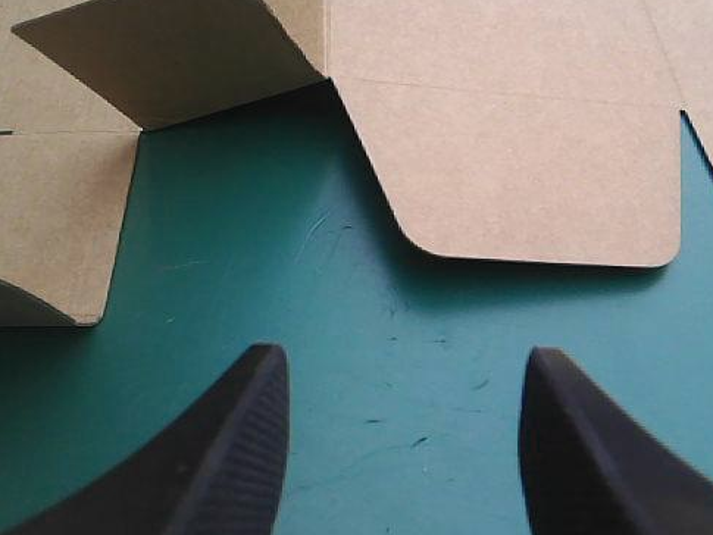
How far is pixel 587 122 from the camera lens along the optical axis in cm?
35.5

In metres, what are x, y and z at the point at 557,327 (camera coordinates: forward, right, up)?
(0.297, 0.082, -0.024)

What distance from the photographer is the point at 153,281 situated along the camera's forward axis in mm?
312

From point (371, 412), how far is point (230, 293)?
0.078 metres

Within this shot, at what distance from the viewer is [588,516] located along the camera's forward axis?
3.45 inches

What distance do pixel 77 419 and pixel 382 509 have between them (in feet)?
0.384

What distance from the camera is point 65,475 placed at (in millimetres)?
271

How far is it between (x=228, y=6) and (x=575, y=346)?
190mm

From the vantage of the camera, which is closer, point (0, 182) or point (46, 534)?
point (46, 534)

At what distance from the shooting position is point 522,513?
26.0cm

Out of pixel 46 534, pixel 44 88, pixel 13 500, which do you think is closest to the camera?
pixel 46 534

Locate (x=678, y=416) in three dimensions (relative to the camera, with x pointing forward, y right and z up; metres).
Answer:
(0.276, 0.122, -0.056)

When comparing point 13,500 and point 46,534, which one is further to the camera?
point 13,500

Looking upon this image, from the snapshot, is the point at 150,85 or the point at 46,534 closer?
the point at 46,534

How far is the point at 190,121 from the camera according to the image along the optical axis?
0.356 m

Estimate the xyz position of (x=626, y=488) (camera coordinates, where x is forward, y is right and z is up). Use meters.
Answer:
(0.080, 0.029, -0.024)

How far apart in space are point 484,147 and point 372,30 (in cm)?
10.2

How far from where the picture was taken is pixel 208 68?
12.24 inches

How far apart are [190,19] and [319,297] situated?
0.399 ft

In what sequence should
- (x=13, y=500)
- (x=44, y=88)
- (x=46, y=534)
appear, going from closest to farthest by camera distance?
(x=46, y=534)
(x=13, y=500)
(x=44, y=88)

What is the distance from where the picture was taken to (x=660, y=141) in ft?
1.139

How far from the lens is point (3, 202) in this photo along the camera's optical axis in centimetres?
33.1

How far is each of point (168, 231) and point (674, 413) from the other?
8.70 inches
